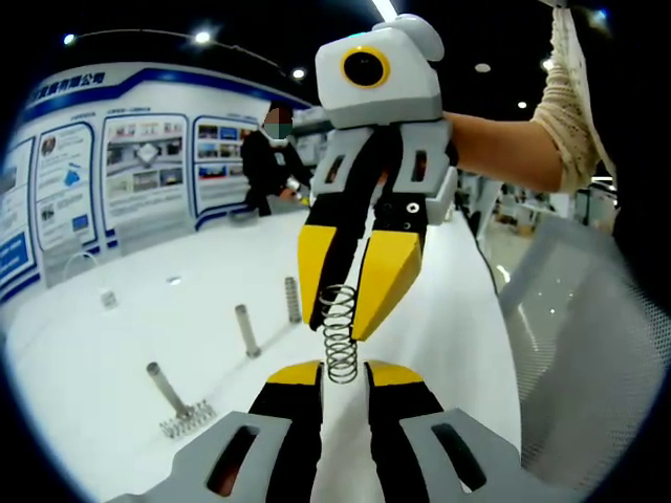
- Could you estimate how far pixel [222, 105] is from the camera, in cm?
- Roughly 182.9 centimetres
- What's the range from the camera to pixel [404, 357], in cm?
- Roughly 19.7 centimetres
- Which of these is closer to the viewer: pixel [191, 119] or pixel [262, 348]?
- Pixel [262, 348]
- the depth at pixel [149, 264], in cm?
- Roughly 49.6 centimetres
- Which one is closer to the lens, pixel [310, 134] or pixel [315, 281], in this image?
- Pixel [315, 281]
